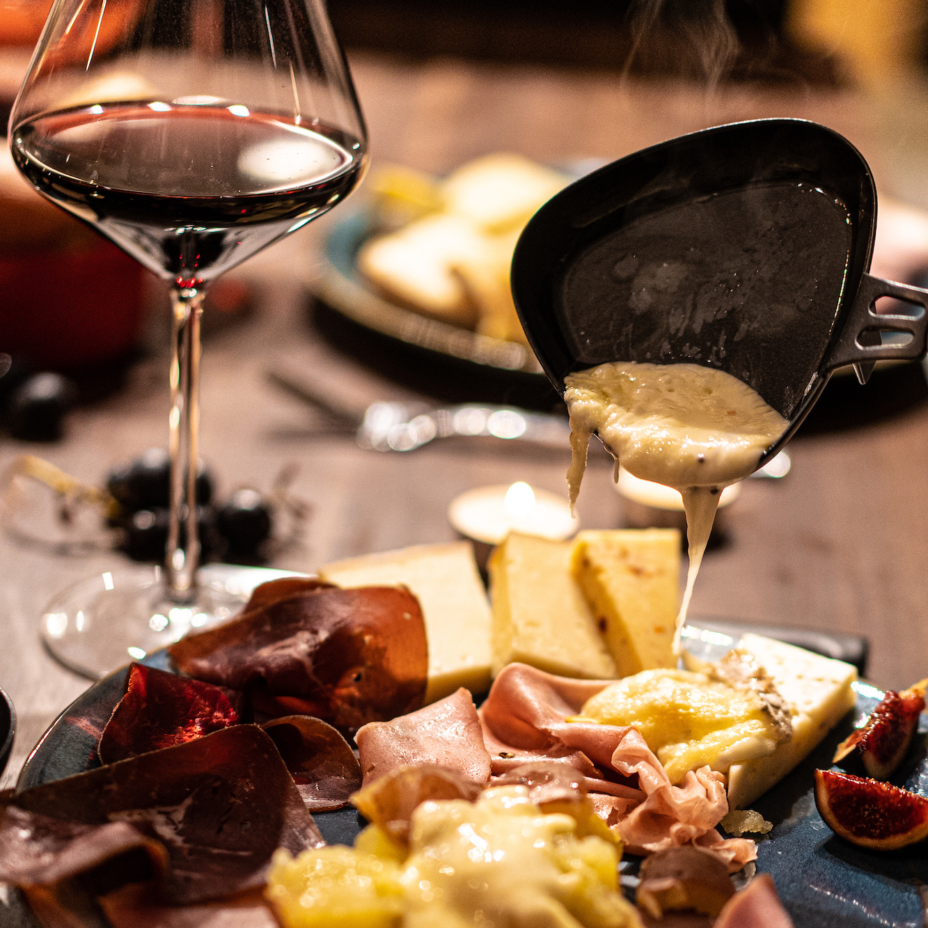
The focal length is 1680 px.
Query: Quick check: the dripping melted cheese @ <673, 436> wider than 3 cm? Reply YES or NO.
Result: YES
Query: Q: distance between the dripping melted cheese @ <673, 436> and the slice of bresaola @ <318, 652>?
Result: 11.4 cm
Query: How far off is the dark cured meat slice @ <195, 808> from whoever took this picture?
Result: 39.0 cm
